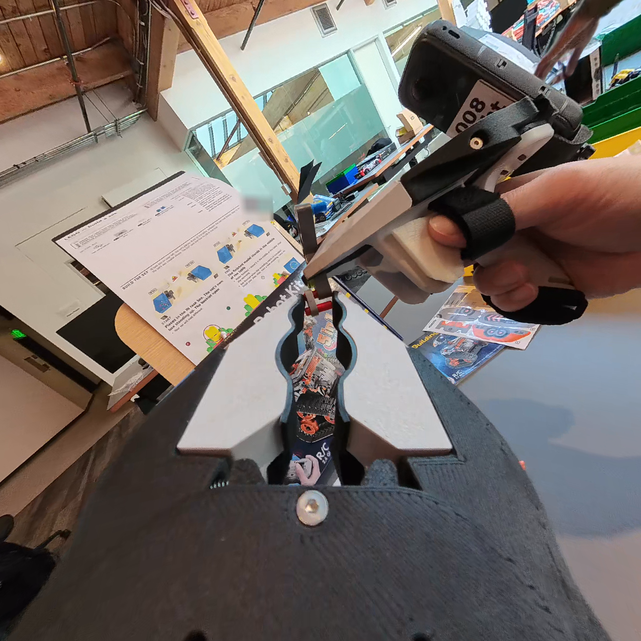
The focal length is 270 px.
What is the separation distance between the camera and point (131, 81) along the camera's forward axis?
3543mm

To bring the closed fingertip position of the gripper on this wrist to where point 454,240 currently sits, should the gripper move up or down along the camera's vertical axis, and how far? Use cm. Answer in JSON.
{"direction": "up", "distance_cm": 2.5}

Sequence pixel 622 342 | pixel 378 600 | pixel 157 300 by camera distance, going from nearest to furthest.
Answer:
pixel 378 600 → pixel 622 342 → pixel 157 300

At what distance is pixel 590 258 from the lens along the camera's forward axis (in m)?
0.141

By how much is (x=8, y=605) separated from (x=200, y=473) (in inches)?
113.19

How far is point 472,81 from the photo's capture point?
163 mm

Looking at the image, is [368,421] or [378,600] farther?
[368,421]

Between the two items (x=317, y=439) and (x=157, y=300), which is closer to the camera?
(x=317, y=439)

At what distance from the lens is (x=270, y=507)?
5.0cm

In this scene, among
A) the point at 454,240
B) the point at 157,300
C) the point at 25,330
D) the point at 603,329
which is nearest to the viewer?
the point at 454,240

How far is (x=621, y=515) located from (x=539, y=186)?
0.263 m

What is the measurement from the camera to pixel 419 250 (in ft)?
0.443

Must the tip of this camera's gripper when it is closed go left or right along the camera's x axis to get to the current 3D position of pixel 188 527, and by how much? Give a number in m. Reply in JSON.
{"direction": "left", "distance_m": 0.023}

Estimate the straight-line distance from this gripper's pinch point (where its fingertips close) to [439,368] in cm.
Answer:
32.4

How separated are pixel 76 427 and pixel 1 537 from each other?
332.2cm

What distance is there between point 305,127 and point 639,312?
5.464 m

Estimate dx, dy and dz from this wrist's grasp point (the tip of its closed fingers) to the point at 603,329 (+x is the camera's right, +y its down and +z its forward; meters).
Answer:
(0.335, 0.025, 0.165)

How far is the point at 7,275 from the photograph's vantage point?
3.192 m

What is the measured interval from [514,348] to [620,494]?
18.2 cm

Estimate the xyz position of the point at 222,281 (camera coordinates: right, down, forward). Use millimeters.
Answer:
(-171, -68, 468)

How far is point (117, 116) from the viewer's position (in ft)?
11.738

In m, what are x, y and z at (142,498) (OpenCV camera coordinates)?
(-0.037, 0.037, 0.055)

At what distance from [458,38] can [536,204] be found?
12.1 centimetres

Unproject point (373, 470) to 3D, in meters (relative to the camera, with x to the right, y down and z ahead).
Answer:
(0.012, 0.033, 0.059)

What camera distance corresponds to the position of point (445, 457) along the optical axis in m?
0.062

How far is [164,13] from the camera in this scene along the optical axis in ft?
8.009
